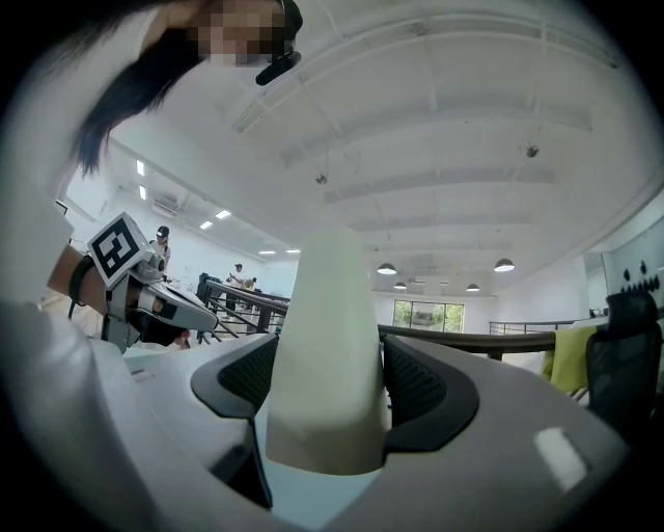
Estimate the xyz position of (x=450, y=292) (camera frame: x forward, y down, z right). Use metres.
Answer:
(4.935, 1.201, 4.389)

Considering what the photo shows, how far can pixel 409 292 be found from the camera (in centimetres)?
597.2

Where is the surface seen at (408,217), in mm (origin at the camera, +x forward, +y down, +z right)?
(3920, -1150, 2053)

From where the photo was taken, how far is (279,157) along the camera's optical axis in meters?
2.701

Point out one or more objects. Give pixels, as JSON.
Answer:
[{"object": "cream glasses case", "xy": [327, 354]}]

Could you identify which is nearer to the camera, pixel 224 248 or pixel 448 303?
pixel 448 303

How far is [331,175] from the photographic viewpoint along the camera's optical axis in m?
3.116

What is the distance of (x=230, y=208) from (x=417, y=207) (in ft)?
13.040

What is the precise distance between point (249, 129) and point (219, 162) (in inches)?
29.26

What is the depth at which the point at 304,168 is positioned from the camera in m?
2.927

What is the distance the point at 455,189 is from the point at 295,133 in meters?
3.370

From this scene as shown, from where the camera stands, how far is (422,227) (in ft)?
12.832

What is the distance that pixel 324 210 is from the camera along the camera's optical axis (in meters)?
4.102

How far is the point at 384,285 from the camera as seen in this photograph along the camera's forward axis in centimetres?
643.2

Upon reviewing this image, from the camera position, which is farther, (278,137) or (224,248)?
(224,248)

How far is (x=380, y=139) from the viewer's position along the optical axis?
85.70 inches

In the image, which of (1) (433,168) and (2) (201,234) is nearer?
(1) (433,168)

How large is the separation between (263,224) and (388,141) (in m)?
2.675
